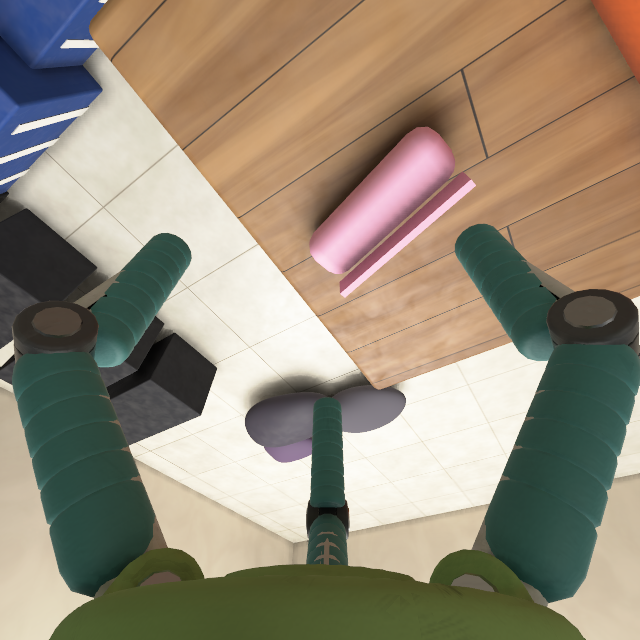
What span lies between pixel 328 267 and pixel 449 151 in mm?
168

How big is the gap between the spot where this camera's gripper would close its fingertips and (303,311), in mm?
1398

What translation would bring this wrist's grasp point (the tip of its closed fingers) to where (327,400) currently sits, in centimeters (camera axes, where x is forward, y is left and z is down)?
(3.0, -0.2, 4.1)

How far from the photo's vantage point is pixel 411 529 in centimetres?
295.7

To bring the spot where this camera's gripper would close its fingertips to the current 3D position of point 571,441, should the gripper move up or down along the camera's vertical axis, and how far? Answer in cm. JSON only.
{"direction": "down", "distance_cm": 2.2}

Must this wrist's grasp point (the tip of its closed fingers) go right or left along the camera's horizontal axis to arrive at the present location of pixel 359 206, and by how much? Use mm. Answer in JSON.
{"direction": "right", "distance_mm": 40}

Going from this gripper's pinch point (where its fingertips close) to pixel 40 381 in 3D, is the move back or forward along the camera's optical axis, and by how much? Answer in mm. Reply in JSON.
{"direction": "back", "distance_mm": 69}

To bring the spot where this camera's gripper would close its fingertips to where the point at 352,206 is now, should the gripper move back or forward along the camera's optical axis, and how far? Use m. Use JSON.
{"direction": "forward", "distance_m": 0.222}

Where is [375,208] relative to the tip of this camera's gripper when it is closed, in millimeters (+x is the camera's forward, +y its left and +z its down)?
(214, -56, -112)

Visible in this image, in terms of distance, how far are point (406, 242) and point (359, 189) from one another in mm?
75

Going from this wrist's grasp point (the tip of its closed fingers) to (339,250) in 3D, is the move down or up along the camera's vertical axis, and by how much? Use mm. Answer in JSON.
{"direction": "up", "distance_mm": 75}

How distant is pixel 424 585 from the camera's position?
0.113 ft

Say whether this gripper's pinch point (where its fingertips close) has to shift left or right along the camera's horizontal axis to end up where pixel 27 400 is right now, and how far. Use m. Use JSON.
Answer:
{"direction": "left", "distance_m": 0.054}

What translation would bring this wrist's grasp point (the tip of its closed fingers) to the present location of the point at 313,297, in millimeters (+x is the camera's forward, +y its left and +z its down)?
(349, 11, -29)

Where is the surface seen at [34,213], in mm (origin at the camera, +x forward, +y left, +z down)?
(1255, 1072, -400)

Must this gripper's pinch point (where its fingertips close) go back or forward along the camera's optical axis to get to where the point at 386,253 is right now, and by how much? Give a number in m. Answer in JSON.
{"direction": "forward", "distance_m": 0.219}

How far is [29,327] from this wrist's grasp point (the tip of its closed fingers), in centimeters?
8.7

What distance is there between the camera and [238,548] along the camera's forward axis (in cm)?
286.2

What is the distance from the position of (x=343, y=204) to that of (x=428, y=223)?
0.308ft

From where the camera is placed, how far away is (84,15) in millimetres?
757
